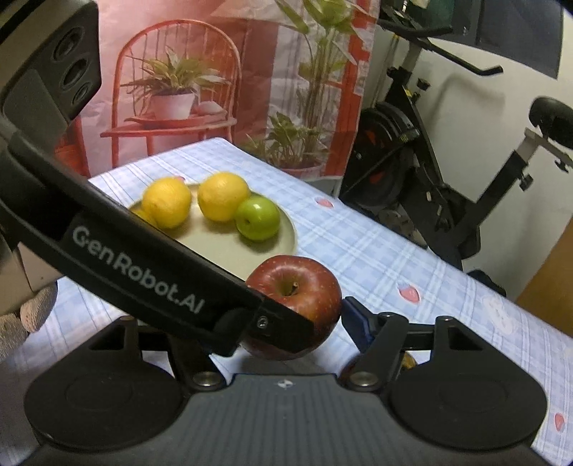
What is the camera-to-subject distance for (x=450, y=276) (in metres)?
0.282

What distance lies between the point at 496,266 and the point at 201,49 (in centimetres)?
133.7

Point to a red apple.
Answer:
(299, 290)

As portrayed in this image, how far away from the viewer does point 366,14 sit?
2.268 ft

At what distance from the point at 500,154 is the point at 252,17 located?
1.017m

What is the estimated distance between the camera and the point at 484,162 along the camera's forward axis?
0.836m

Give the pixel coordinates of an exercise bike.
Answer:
(430, 161)

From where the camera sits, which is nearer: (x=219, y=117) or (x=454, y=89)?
(x=219, y=117)

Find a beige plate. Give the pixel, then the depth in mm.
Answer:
(233, 251), 261 mm

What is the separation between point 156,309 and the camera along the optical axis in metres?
0.062

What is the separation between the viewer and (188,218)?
0.287 meters

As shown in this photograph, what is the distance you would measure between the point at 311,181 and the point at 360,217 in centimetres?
76.4

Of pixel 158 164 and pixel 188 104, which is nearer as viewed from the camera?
pixel 158 164

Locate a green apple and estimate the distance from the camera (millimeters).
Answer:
(258,219), 259 millimeters

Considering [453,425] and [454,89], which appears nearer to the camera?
[453,425]

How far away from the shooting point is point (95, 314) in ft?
0.598

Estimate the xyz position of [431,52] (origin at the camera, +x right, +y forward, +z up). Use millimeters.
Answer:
(693, 896, 873)

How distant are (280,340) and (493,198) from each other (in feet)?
2.724

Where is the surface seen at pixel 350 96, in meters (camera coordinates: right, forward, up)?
(0.254, 0.907, 0.543)

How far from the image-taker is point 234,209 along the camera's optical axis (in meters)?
0.278

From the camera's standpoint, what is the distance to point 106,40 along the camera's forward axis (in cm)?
47.6
